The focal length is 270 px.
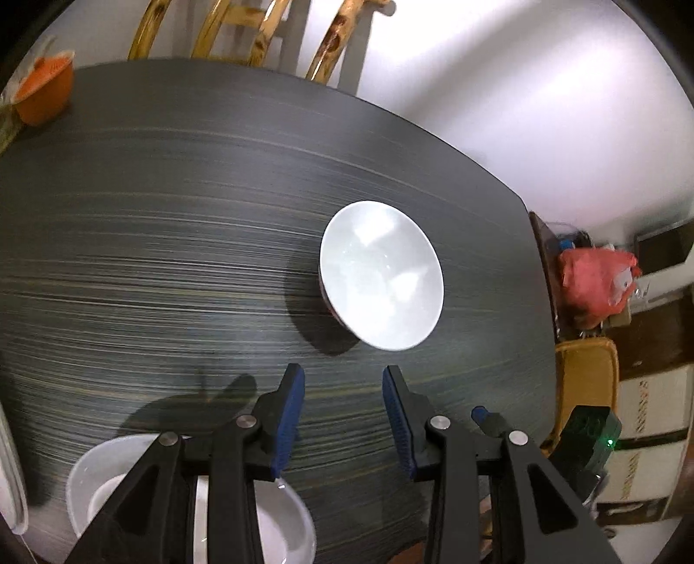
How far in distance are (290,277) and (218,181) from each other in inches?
4.15

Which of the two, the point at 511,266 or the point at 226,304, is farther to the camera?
the point at 511,266

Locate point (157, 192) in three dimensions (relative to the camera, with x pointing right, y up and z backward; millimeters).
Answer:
(-149, 86, -164)

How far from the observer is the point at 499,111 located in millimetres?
435

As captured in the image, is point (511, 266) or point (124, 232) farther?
point (511, 266)

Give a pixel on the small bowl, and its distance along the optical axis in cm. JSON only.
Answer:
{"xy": [381, 282], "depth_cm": 22.9}

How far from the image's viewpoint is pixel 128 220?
5.86 inches

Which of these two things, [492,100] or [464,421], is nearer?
[464,421]

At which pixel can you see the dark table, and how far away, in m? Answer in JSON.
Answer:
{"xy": [152, 226], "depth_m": 0.159}

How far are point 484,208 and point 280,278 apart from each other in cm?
39.5

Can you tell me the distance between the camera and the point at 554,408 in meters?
0.441

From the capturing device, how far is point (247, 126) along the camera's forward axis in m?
0.216

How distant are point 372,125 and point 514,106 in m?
0.439

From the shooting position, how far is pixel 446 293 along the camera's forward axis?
0.972ft

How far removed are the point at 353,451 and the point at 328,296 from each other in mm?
138

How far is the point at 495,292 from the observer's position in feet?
1.184

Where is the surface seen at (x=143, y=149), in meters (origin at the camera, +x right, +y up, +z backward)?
(-0.178, 0.135, -0.160)

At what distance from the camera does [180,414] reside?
0.475 ft

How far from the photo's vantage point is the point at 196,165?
0.184 metres
